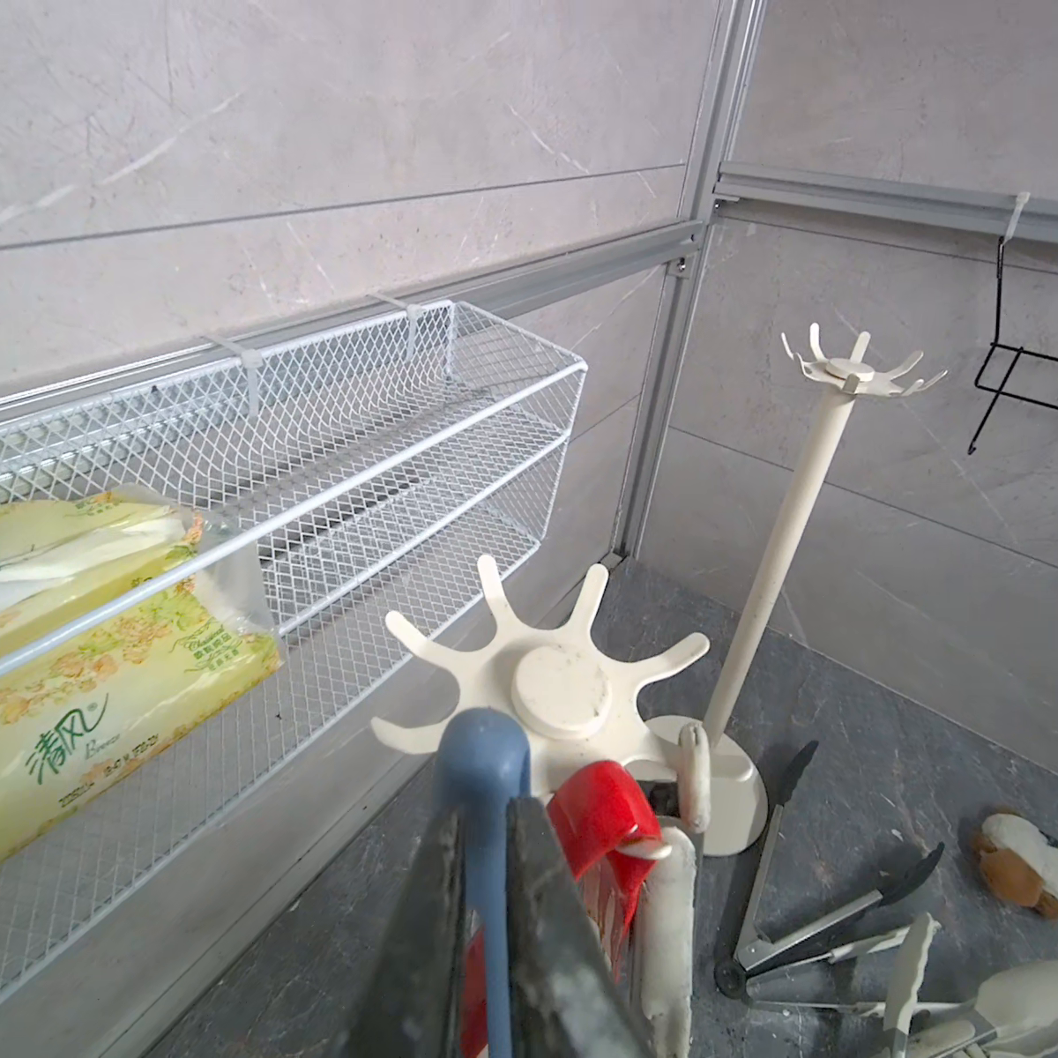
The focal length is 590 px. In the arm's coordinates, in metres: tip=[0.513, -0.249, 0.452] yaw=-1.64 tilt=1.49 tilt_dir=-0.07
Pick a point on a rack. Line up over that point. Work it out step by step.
Rack: at (302, 438)
Spot straight below the gripper: (487, 840)
Offset right in the picture ≈ -0.102 m
Offset up in the picture ≈ 0.249 m
Picture right, in the arm's axes = (cos(yaw), sin(yaw)) = (cos(-1.64), sin(-1.64)) = (-0.069, -0.998)
Picture up, in the arm's axes = (-sin(yaw), cos(yaw)) = (0.998, -0.069)
Move = offset right × picture right + offset up × picture up = -0.102 × (-0.069, -0.998) + 0.249 × (0.998, -0.069) = (0.256, 0.085) m
Goal = tip + move = (0.513, -0.249) + (0.256, 0.085) = (0.769, -0.164) m
Distance to move = √(0.256² + 0.085²) = 0.270 m
Lined up before the move (within 0.02 m)? 0.270 ≥ 0.02, so no
